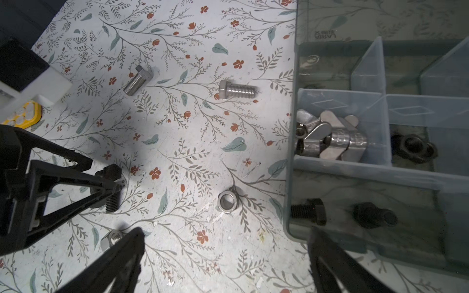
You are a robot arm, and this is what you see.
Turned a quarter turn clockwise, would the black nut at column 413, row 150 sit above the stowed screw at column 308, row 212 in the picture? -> no
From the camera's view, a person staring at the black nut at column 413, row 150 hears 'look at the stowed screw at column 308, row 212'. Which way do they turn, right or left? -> left
